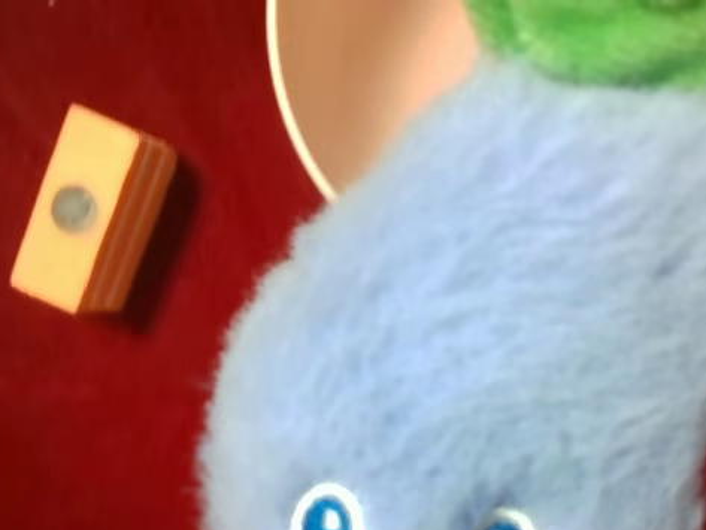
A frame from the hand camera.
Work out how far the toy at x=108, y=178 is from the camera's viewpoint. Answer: 271 mm
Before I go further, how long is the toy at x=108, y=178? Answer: 58 mm
